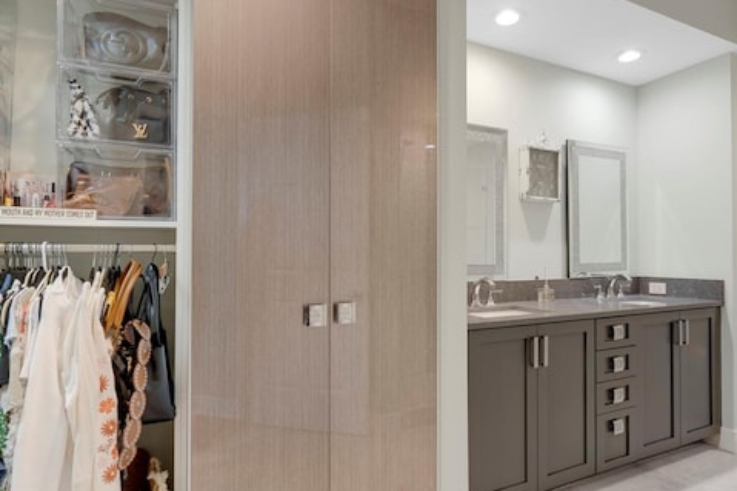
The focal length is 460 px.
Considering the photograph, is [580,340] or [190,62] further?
[580,340]

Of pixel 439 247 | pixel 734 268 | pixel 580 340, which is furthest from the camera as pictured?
pixel 734 268

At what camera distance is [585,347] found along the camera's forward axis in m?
2.26

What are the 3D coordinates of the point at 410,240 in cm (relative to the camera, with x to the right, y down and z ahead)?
(17, -2, 178)

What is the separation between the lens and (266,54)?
1.59 m

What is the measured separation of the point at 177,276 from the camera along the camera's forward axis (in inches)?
62.4

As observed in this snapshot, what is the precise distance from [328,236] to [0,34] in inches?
52.0

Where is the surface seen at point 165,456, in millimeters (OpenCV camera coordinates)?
(-790, 831, 1878)

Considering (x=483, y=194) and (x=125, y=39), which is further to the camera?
(x=483, y=194)

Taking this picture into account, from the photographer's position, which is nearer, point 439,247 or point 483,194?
point 439,247

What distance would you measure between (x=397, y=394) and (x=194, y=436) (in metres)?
0.70

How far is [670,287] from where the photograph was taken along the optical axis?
3044 mm

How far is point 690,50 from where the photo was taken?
274 cm

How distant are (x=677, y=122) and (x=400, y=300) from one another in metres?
2.64

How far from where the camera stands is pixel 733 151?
271 cm

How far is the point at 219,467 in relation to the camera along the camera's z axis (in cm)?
151

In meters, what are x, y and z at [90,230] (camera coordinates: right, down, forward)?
(-1.02, -0.06, 1.80)

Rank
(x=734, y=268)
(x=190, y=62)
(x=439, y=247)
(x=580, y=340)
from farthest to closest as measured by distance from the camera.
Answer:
(x=734, y=268) → (x=580, y=340) → (x=439, y=247) → (x=190, y=62)

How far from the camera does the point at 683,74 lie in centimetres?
301

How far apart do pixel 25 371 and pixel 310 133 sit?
43.0 inches

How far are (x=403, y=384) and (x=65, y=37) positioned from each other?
67.3 inches

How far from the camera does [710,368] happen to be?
2.73 m

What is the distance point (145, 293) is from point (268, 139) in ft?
2.13
